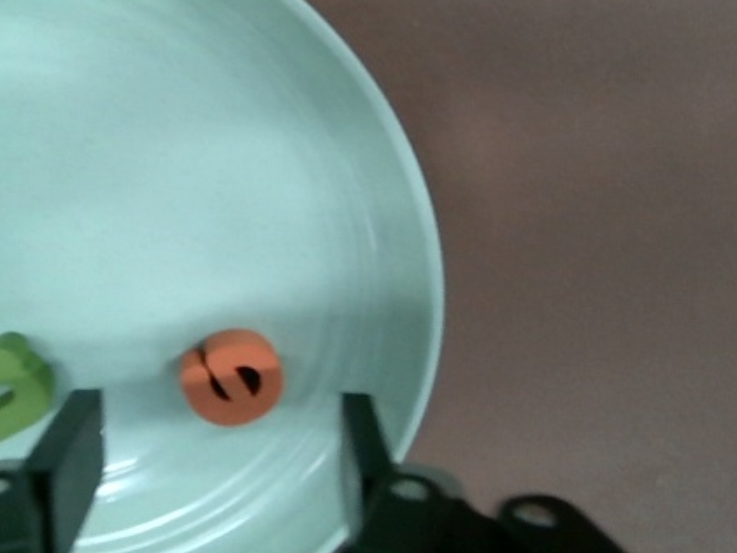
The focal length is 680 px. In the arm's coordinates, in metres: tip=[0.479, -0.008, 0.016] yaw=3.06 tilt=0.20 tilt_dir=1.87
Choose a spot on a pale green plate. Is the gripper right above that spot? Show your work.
Pale green plate: pixel (9, 100)
Spot straight below the gripper: (223, 399)
Gap right in the picture ≈ -0.045 m
Gap up in the picture ≈ 0.079 m
Picture right, in the arm's axes = (cos(yaw), sin(yaw)) = (cos(3.06), sin(3.06)) = (-0.997, 0.082)
Picture up, in the arm's axes = (-sin(yaw), cos(yaw)) = (-0.082, -0.997)
Move = gap right × picture right + gap up × picture up = -0.045 × (-0.997, 0.082) + 0.079 × (-0.082, -0.997) = (0.038, -0.082) m
Goal = tip + move = (0.479, -0.008) + (0.038, -0.082) = (0.517, -0.090) m
Length of the move = √(0.038² + (-0.082)²) = 0.090 m
Lined up (within 0.02 m)? 0.090 ≥ 0.02, so no
